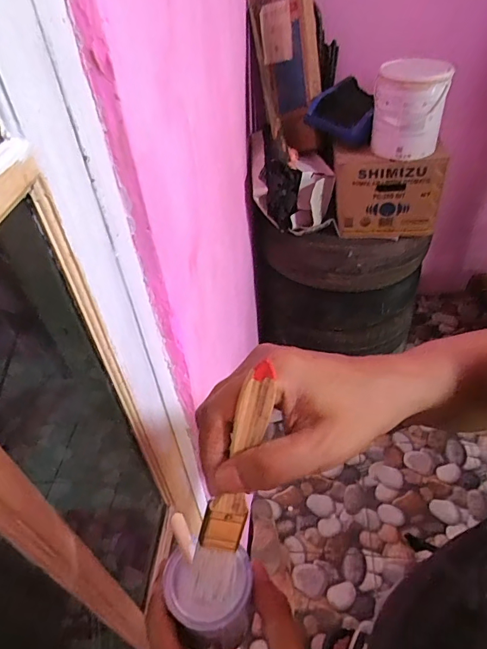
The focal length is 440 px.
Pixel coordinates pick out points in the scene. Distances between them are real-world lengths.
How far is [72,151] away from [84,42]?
7.6 cm

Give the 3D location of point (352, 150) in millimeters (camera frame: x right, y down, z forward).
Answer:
(301, -481, 1201)

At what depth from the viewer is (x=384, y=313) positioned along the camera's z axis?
1.534 meters

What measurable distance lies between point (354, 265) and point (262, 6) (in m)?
0.762

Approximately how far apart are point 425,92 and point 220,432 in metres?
1.150

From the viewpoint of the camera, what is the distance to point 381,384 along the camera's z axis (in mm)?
263

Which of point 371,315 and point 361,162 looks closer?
point 361,162

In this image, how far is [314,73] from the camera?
1389 mm

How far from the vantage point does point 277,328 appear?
5.753 ft

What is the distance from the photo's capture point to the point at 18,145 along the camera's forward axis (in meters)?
0.242

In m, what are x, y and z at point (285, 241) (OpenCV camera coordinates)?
(0.128, -0.256, 1.343)

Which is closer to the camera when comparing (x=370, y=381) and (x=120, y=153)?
(x=370, y=381)

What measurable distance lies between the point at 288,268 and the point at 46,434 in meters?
1.290

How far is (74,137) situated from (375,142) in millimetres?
1012

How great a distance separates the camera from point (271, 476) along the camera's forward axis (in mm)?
221

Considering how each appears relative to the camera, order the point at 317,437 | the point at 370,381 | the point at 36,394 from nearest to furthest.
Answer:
1. the point at 317,437
2. the point at 370,381
3. the point at 36,394

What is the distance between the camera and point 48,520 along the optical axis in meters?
0.276

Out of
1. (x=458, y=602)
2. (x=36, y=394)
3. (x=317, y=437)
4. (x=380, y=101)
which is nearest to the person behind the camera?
(x=317, y=437)

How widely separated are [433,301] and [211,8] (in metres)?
1.743

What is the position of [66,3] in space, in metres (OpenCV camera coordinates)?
(-0.116, -0.210, 0.285)

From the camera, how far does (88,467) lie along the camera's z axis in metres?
1.525

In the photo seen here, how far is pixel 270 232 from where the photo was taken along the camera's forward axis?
4.337ft

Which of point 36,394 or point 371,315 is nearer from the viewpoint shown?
point 371,315
